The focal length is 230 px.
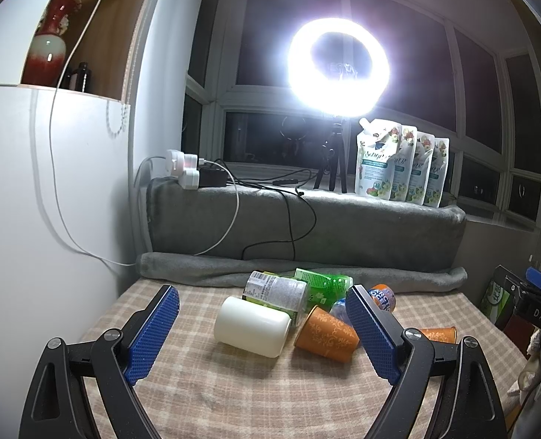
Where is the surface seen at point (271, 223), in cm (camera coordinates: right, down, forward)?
(0.2, 0.9, 46.9)

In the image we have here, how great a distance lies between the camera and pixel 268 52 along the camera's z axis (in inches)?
39.18

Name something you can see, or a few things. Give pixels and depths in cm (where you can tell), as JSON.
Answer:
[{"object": "green bottle", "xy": [322, 286], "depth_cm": 39.8}, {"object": "white cylinder", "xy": [252, 327], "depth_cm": 27.5}, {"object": "clear labelled bottle", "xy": [275, 298]}]

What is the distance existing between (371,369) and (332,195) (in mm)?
349

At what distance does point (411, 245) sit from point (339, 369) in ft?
1.167

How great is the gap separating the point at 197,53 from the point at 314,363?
4.073 ft

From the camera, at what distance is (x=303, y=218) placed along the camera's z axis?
46.4cm

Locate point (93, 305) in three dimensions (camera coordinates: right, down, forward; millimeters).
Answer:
(-347, 169, 327)

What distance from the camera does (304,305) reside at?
0.339 m

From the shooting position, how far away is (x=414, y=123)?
1079mm

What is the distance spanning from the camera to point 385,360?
6.6 centimetres

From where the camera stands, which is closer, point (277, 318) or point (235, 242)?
point (277, 318)

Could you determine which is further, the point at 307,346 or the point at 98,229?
the point at 98,229

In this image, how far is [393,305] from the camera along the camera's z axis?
35.6 cm

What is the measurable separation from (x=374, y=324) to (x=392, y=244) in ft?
1.530

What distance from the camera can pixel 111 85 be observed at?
35.8cm

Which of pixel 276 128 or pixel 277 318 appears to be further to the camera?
pixel 276 128

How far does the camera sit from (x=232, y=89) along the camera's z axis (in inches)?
41.04
